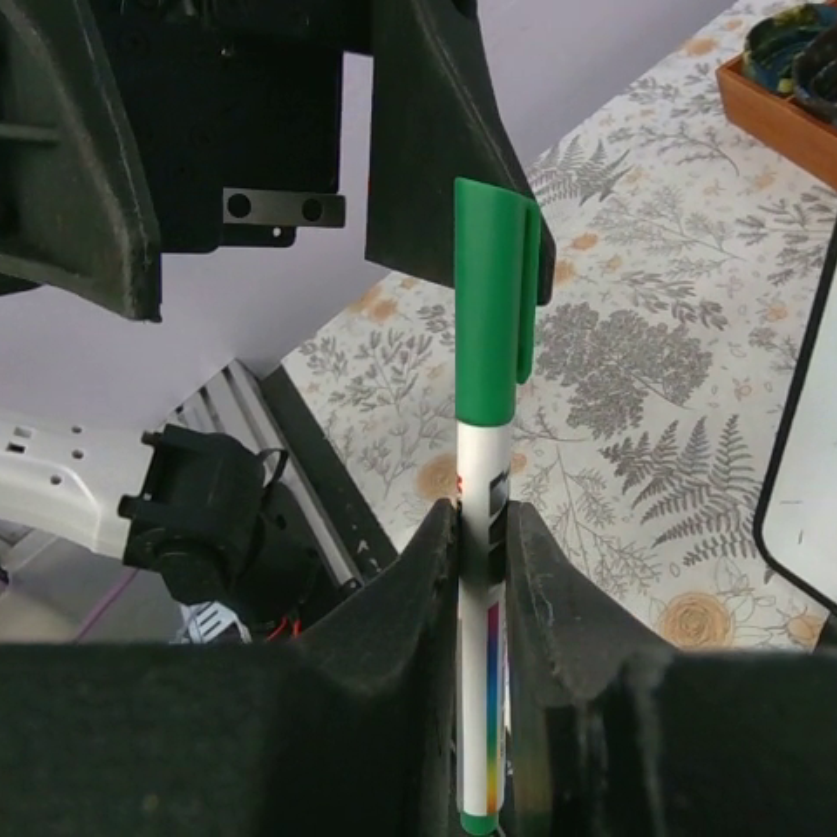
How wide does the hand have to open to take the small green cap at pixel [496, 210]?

Looks like 1.4 cm.

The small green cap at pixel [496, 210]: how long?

I'd guess 4.0 cm.

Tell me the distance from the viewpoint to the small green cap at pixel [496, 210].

The depth is 12.1 cm.

